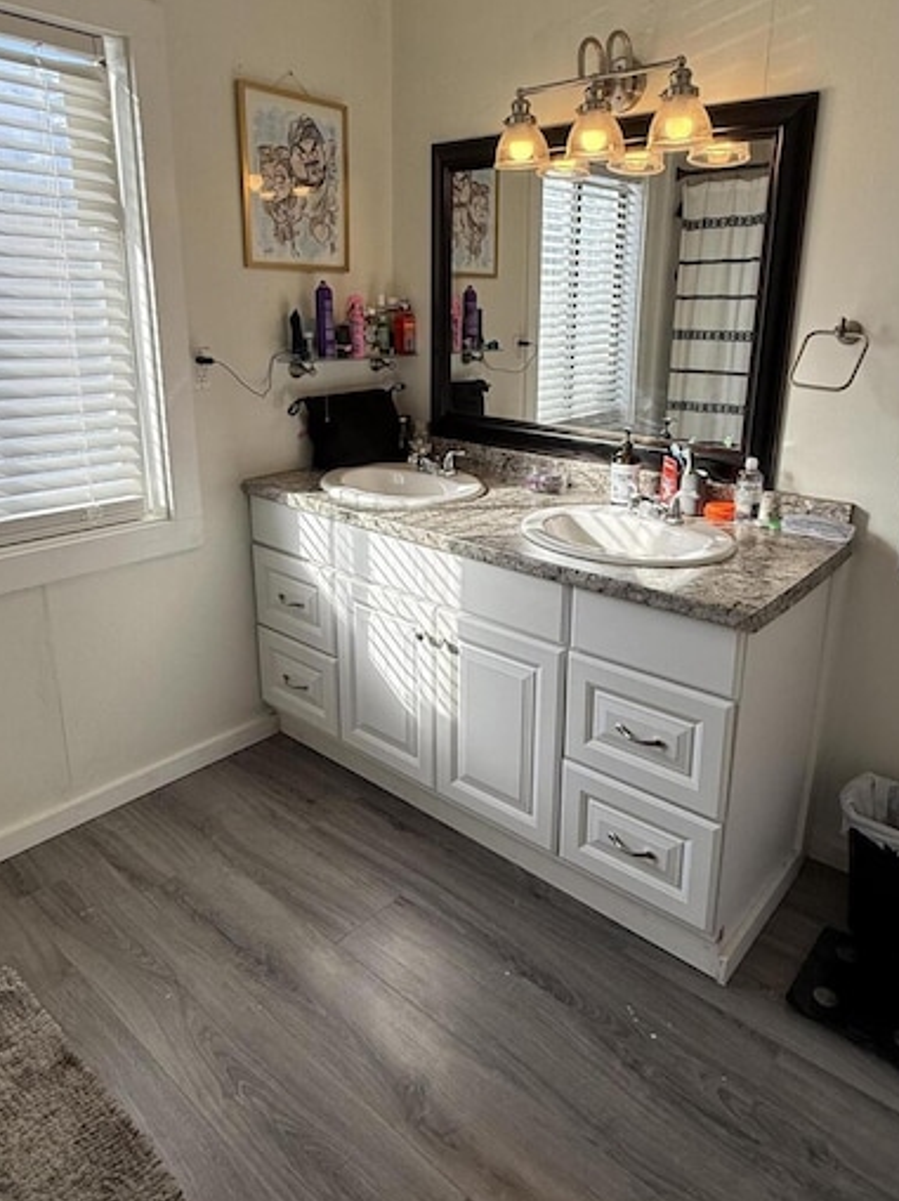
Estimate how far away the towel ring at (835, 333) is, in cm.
183.3
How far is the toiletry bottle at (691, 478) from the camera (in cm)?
201.0
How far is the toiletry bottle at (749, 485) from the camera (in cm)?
197.0
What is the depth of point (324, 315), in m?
2.46
